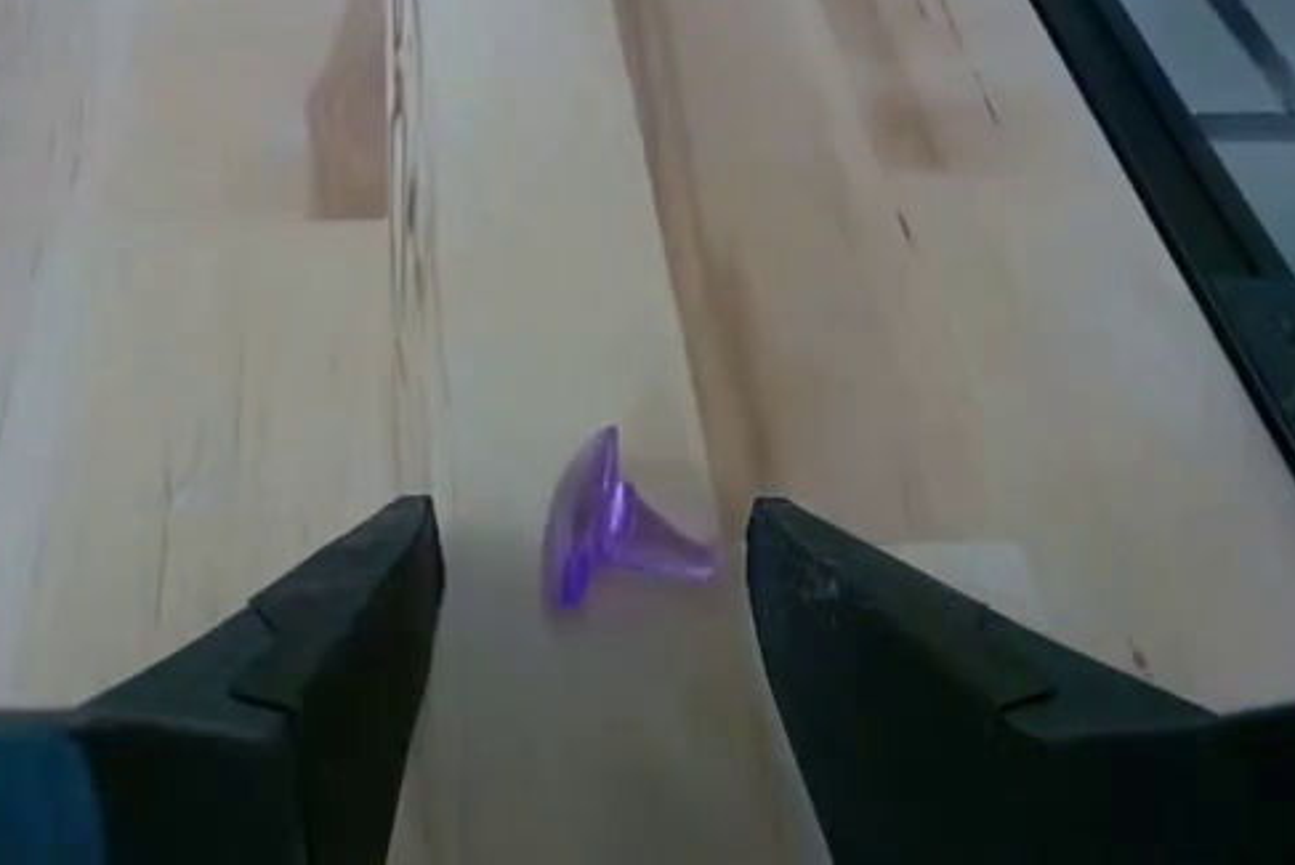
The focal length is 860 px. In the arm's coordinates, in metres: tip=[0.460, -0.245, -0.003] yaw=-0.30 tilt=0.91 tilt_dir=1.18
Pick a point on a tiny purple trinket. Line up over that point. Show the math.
Tiny purple trinket: at (612, 533)
Going straight down, the gripper lands at: (599, 547)
Error right in the image ≈ 0.002 m
Error up in the image ≈ 0.002 m
Image right, in the arm's axes = (cos(yaw), sin(yaw)) = (cos(-0.30), sin(-0.30)) = (0.955, -0.296)
Image up, in the arm's axes = (-sin(yaw), cos(yaw)) = (0.296, 0.955)
Move = error right × image right + error up × image up = 0.002 × (0.955, -0.296) + 0.002 × (0.296, 0.955) = (0.003, 0.001) m
Goal = tip + move = (0.460, -0.245) + (0.003, 0.001) = (0.463, -0.244) m
Distance to move = √(0.003² + 0.001²) = 0.003 m
Lined up to begin with (within 0.02 m)? 0.003 < 0.02, so yes
